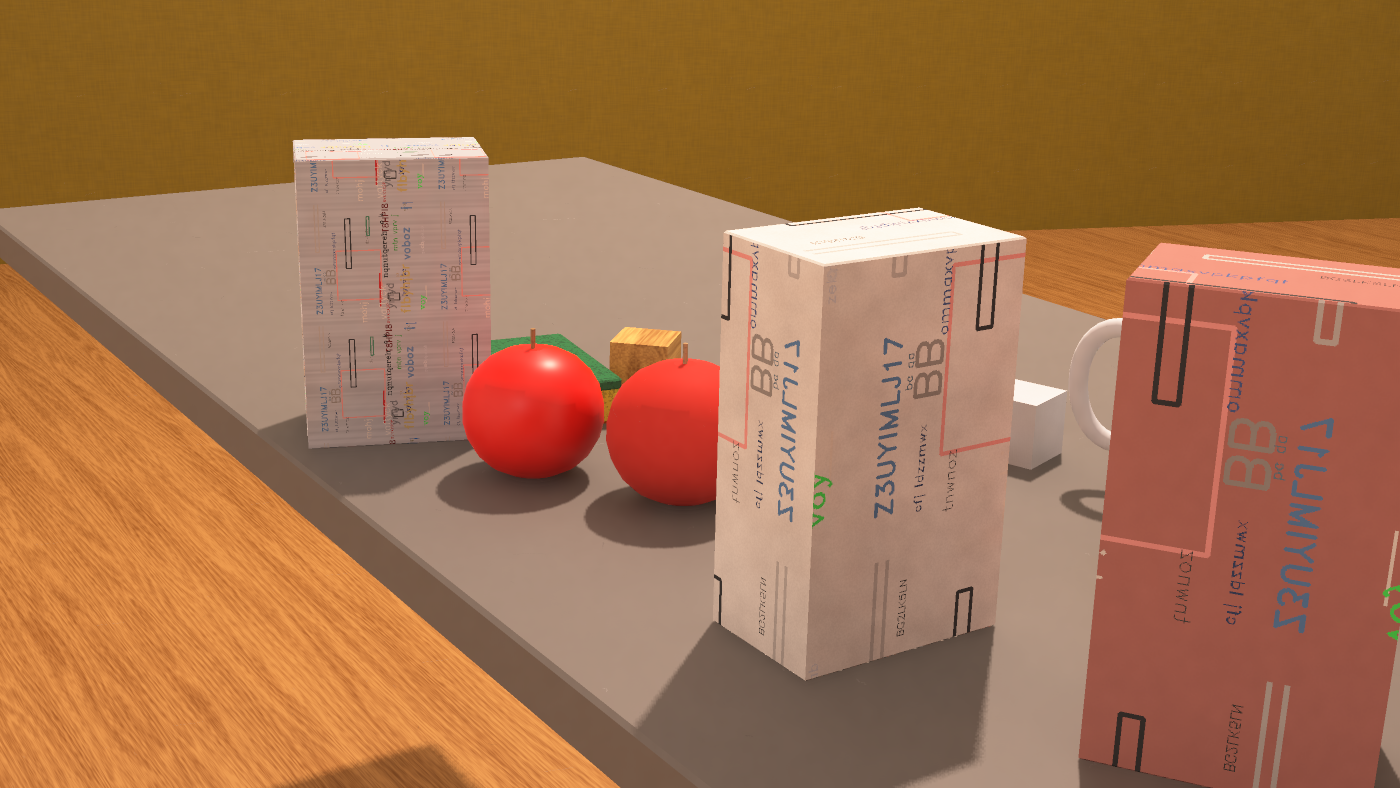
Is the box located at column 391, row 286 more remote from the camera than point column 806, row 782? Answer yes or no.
Yes
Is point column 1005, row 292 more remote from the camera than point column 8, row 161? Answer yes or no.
No
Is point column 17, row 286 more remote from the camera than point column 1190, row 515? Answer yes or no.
Yes
